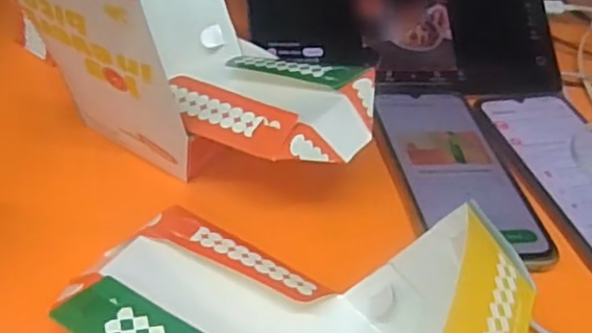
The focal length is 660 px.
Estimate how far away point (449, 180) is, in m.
0.444
